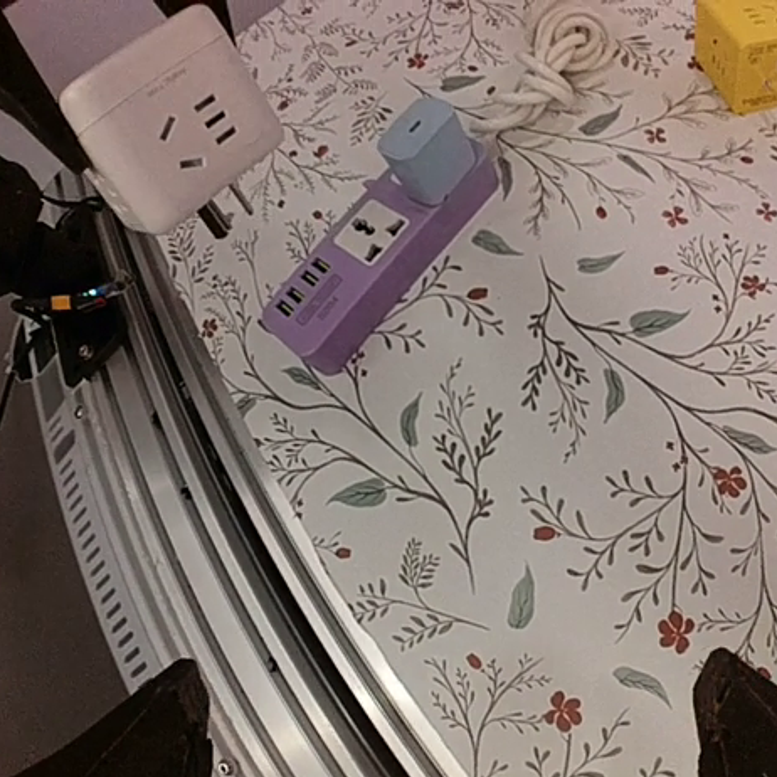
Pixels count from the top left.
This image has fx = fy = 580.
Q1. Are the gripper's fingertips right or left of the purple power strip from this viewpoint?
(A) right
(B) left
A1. A

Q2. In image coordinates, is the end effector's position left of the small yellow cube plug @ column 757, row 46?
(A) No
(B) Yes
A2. B

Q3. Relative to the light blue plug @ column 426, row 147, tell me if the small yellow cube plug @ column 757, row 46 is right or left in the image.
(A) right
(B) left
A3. A

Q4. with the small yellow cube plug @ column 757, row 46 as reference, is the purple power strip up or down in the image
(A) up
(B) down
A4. B

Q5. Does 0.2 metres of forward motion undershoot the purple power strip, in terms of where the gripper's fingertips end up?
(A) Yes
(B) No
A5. A

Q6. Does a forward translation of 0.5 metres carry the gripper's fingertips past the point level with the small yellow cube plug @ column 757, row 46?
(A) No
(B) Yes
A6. B

